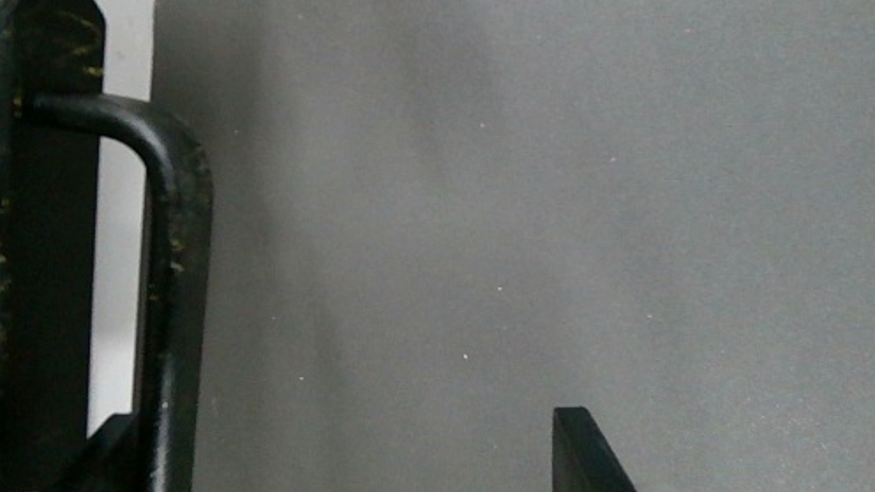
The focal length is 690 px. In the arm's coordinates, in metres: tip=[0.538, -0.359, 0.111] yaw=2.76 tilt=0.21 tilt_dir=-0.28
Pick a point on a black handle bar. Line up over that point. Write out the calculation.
Black handle bar: at (173, 295)
Going straight down, the gripper lands at: (436, 314)
Offset right in the picture: about -0.021 m
Offset up in the picture: about 0.049 m
Picture right, in the arm's axes = (cos(yaw), sin(yaw)) = (cos(2.76), sin(2.76)) = (-0.928, 0.372)
Picture up, in the arm's axes = (-sin(yaw), cos(yaw)) = (-0.372, -0.928)
Move = offset right * picture right + offset up * picture up = -0.021 * (-0.928, 0.372) + 0.049 * (-0.372, -0.928) = (0.001, -0.053) m
New position = tip + move = (0.538, -0.359) + (0.001, -0.053) = (0.539, -0.412) m
Length of the move = sqrt(0.001^2 + (-0.053)^2) = 0.053 m
Lined up before moving (within 0.02 m)? 0.053 >= 0.02, so no
